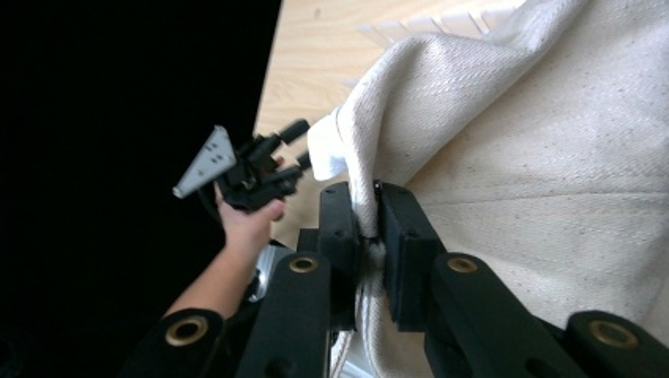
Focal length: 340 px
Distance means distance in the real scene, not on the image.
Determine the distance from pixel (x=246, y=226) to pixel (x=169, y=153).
Between pixel (x=246, y=226) and pixel (x=169, y=153), the distance is 85.4 cm.

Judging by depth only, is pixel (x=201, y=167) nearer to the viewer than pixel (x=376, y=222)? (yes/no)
No

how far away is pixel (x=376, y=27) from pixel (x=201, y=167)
Going straight from pixel (x=201, y=167) to pixel (x=376, y=27) covers 29.0 cm.

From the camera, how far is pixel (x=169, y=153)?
Measured from the camera, pixel (x=169, y=153) is 113.0 cm away.

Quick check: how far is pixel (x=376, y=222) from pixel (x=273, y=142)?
A string stretched from pixel (x=376, y=222) to pixel (x=273, y=142) would measure 35.6 cm.

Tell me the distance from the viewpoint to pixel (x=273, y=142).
The camera depth at pixel (x=273, y=142) is 43.3 cm.

